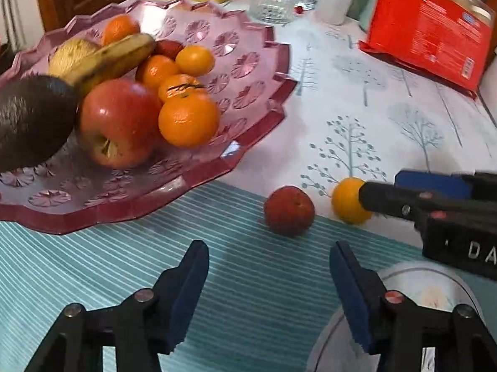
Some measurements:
If the camera wanted to lean toward the red apple at x=119, y=124, which way would it lean, left or right?
Left.
Which way should the gripper drift, right or left, to steer clear of the small orange at x=347, y=200?
Left.
Seen from the camera, in which direction would pushing the red package at x=427, y=23 sideways first bring it nearer to the red apple at x=119, y=124: right or left?
Left.
Between the red package at x=427, y=23 and the small red fruit at x=289, y=210, which has the smaller pixel column number, counting from the image's left edge: the red package at x=427, y=23 or the small red fruit at x=289, y=210?
The small red fruit.
Suppose you tipped the photo onto its side so its top edge faced right. Which of the red apple at x=119, y=124 or the red package at x=427, y=23 would sit nearer the left edge?
The red apple.
